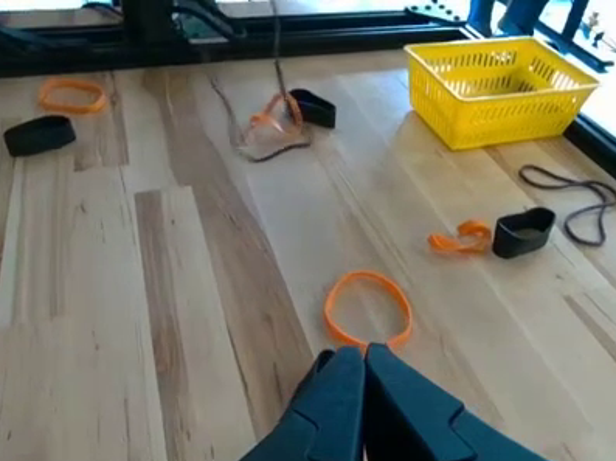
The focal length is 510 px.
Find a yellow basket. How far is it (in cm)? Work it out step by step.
Pixel: (494, 110)
Edges: (412, 99), (595, 81)
Size in the image = sqrt((595 - 412)^2 + (99 - 81)^2) = 184 px
Real size: about 16.6 cm
Depth = focal length * real size / size in the image = 510 * 16.6 / 184 = 46.0 cm
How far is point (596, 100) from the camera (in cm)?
248.2
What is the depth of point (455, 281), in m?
0.345
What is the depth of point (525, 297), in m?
0.339
